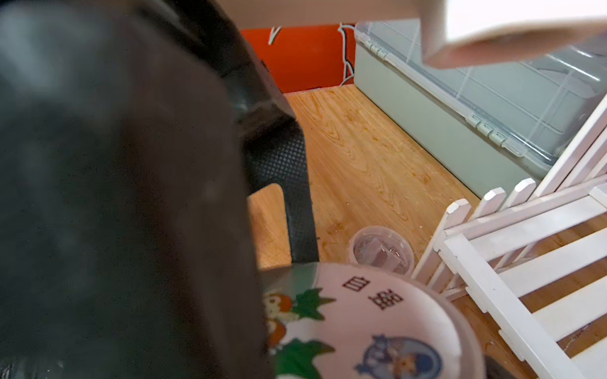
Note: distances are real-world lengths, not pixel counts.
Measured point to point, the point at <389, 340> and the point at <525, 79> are 18.8 in apart.
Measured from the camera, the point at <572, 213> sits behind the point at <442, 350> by 9.6 in.
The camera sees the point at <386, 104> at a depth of 24.7 in.
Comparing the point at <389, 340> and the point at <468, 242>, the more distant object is the point at <468, 242>.
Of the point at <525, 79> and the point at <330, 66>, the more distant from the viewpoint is the point at <330, 66>.
